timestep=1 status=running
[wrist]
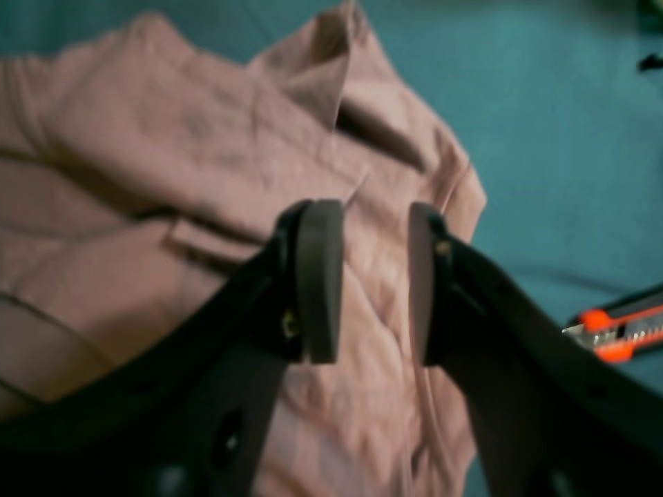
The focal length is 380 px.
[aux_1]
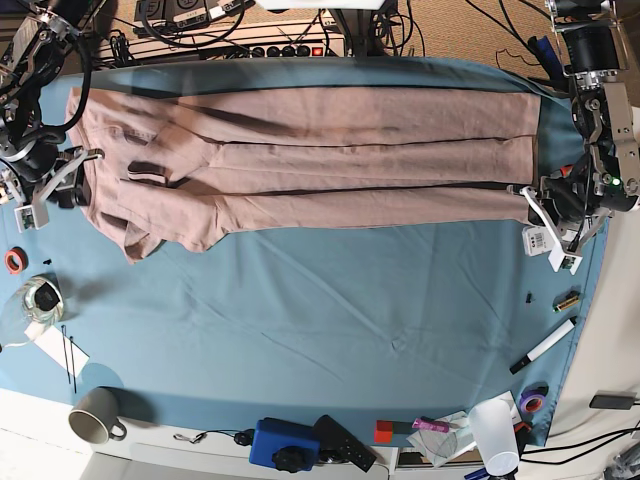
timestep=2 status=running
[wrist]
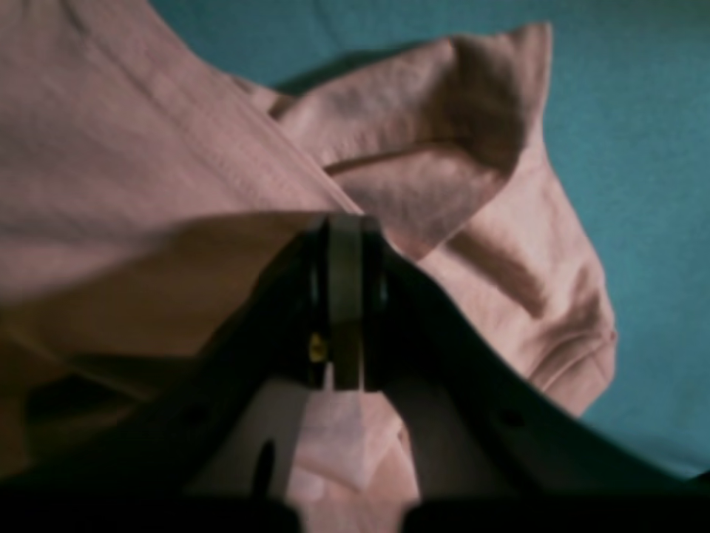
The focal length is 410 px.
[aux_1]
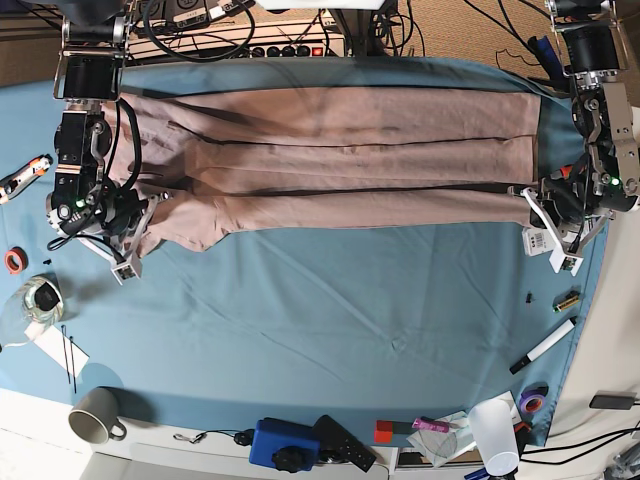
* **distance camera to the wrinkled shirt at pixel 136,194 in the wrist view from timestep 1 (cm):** 21.3
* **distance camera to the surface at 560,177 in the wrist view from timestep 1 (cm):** 22.2
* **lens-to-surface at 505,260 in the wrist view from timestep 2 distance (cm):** 13.6
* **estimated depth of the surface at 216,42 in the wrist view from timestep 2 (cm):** 11.1
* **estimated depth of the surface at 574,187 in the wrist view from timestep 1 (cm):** 22.2
